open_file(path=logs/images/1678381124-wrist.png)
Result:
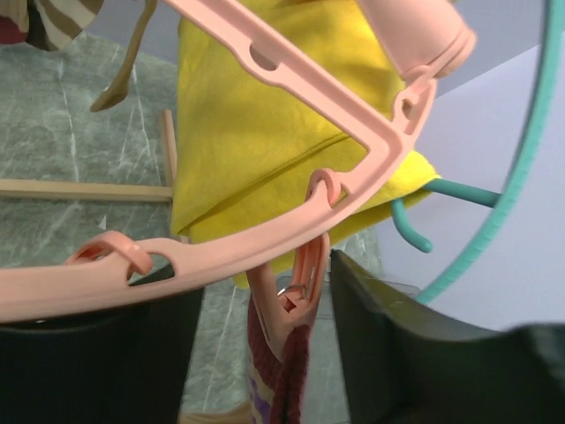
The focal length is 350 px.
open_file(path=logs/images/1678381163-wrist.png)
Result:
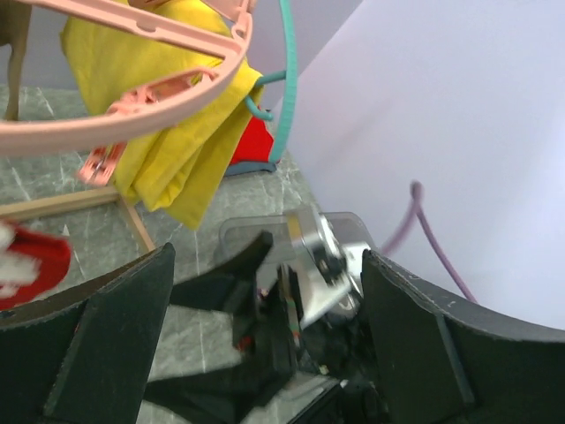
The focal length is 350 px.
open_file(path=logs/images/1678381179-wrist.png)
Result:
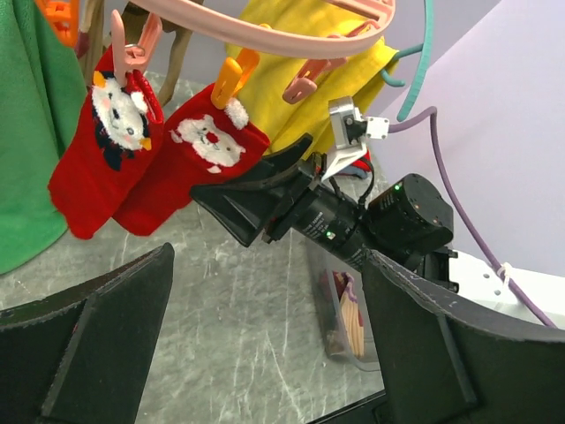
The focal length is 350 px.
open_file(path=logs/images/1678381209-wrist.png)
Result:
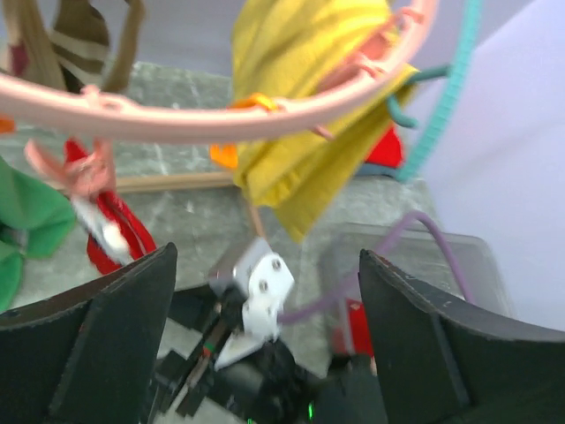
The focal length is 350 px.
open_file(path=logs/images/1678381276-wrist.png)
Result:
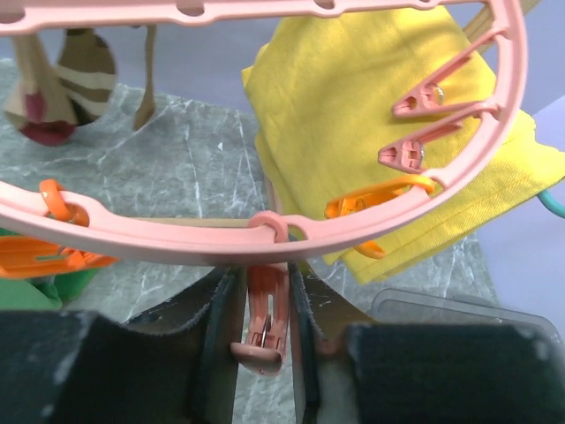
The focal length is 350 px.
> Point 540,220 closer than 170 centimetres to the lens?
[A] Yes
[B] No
A
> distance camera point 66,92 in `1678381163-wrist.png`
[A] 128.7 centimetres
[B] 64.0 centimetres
B
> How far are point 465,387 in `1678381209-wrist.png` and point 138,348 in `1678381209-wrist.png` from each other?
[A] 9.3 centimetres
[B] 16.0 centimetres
A
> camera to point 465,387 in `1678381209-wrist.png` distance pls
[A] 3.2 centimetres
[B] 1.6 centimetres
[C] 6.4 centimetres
C
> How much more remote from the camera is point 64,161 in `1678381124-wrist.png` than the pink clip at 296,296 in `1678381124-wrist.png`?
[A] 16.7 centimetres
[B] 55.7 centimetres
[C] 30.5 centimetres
C
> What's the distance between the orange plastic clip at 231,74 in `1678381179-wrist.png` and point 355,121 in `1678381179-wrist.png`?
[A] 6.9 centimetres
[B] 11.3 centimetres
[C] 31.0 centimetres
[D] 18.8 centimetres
B
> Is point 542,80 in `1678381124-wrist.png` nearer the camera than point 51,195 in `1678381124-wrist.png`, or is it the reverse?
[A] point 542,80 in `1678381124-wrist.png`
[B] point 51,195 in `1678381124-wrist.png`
A
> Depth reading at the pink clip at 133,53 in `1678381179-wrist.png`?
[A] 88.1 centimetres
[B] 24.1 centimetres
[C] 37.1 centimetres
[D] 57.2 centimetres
B
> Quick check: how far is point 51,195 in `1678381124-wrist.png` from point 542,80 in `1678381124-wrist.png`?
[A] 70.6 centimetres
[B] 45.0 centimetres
B
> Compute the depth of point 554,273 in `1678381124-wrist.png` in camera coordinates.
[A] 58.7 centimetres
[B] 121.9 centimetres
A
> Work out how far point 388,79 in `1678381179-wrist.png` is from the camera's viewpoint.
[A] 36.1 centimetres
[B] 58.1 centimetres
A
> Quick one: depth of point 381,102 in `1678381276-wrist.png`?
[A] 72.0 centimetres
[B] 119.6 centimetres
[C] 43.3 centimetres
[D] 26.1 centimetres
D
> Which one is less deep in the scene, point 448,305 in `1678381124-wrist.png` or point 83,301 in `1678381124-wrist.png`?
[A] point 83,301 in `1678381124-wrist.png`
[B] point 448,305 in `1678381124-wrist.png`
A
